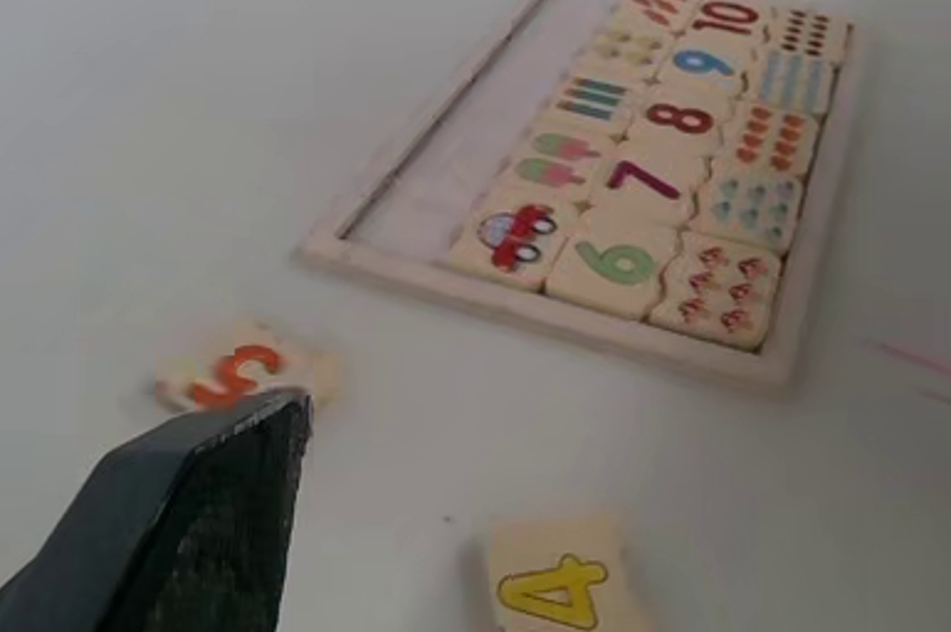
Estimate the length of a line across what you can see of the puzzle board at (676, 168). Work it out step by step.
Physical size ≈ 12.6 cm
Opposite edges: (439, 101), (831, 212)
Size in pixels = √((831 − 439)² + (212 − 101)²) = 407 px
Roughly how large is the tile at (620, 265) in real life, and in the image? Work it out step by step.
Physical size ≈ 2.6 cm
Opposite edges: (568, 247), (661, 280)
Size in pixels = √((661 − 568)² + (280 − 247)²) = 99 px
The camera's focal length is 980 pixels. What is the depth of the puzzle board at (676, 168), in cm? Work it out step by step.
Depth = focal length × physical size ÷ size in pixels = 980 × 12.6 ÷ 407 = 30.3 cm
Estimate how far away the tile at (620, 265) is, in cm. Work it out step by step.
Depth = focal length × physical size ÷ size in pixels = 980 × 2.6 ÷ 99 = 25.7 cm
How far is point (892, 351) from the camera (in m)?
0.242
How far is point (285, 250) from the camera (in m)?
0.257
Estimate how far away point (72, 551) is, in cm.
6.3
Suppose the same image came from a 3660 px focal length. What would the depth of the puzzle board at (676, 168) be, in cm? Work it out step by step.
Depth = focal length × physical size ÷ size in pixels = 3660 × 12.6 ÷ 407 = 113.3 cm
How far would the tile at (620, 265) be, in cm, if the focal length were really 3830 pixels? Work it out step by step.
Depth = focal length × physical size ÷ size in pixels = 3830 × 2.6 ÷ 99 = 100.6 cm
